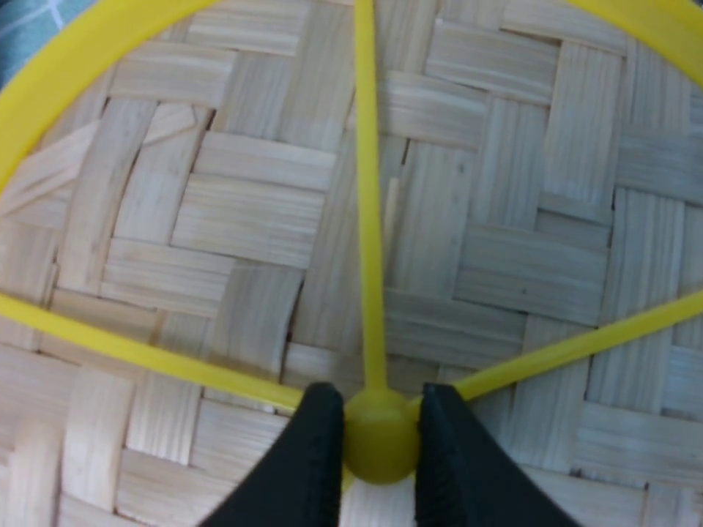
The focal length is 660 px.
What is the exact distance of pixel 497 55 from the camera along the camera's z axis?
5.15 inches

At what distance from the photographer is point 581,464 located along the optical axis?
0.12m

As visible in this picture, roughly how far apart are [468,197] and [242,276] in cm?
4.5

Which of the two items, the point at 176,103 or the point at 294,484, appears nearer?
the point at 294,484

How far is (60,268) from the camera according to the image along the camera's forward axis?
0.438 ft

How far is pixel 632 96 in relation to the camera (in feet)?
0.42

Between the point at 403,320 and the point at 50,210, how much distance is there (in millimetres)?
75

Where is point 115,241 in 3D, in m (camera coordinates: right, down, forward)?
(-0.046, -0.004, 0.132)

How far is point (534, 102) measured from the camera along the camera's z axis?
0.422 feet

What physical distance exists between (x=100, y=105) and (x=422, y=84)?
0.07 m

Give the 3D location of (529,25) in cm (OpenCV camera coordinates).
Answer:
(3.5, -4.7, 13.1)

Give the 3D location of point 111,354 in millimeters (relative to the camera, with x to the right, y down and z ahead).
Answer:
(-47, 18, 132)

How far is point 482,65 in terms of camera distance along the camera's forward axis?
13.1 cm

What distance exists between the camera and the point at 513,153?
127 mm

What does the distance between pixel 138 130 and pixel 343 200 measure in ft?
0.15

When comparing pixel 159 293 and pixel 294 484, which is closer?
pixel 294 484

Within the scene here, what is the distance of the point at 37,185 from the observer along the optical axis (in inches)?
5.40

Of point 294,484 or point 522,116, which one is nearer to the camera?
point 294,484

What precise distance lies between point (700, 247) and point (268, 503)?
91 mm

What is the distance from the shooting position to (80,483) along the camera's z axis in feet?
0.43

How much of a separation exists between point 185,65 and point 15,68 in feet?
0.53
